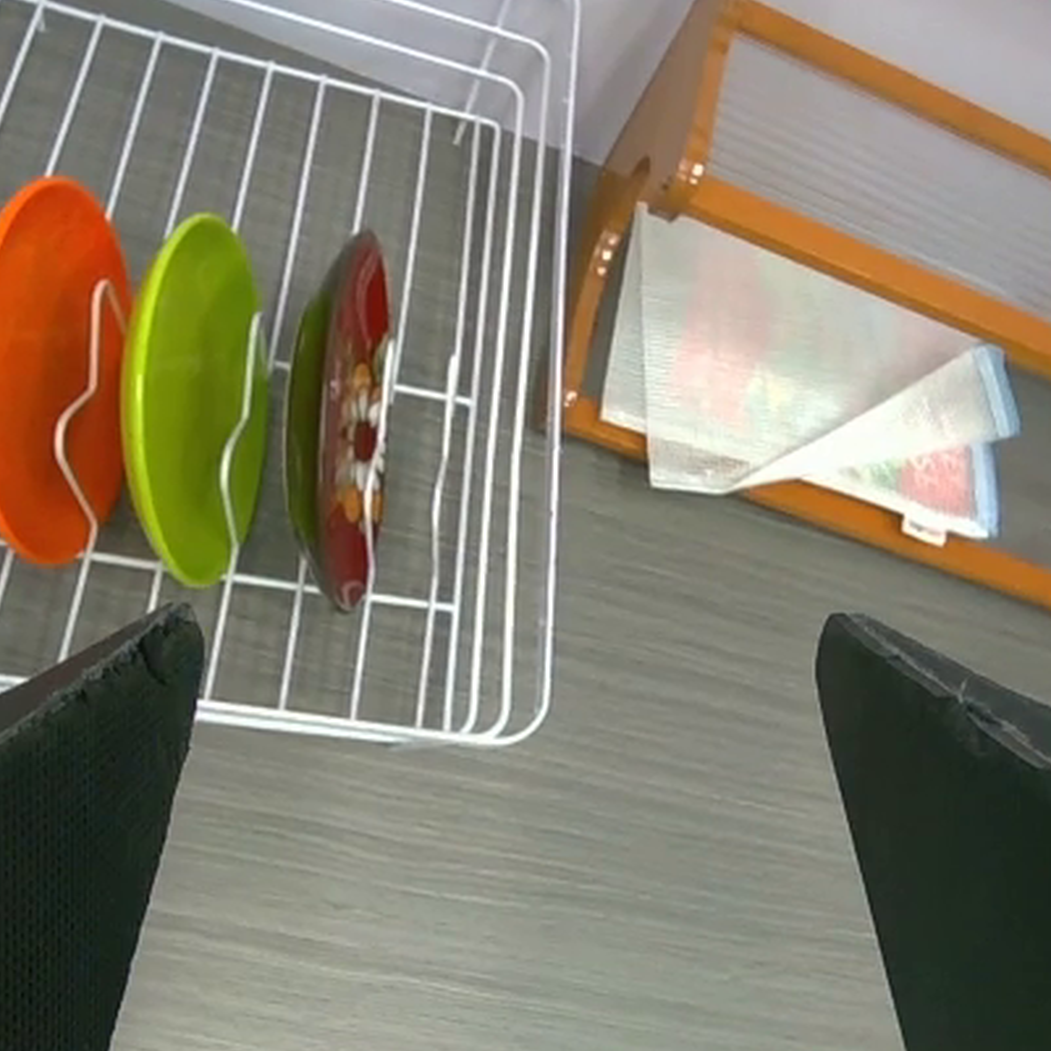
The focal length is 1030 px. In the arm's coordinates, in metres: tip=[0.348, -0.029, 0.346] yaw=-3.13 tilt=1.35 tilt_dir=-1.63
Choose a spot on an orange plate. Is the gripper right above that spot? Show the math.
Orange plate: pixel (48, 252)
Going straight down, the gripper lands at: (283, 884)
Offset right in the image ≈ -0.123 m
Offset up in the image ≈ 0.211 m
Image right, in the arm's axes = (cos(yaw), sin(yaw)) = (cos(-3.13), sin(-3.13)) = (-1.000, -0.012)
Image up, in the arm's axes = (-sin(yaw), cos(yaw)) = (0.012, -1.000)
Move = offset right × image right + offset up × image up = -0.123 × (-1.000, -0.012) + 0.211 × (0.012, -1.000) = (0.126, -0.210) m
Goal = tip + move = (0.348, -0.029) + (0.126, -0.210) = (0.474, -0.239) m
Distance to move = √(0.126² + (-0.210)²) = 0.245 m
Lined up (within 0.02 m)? 0.245 ≥ 0.02, so no
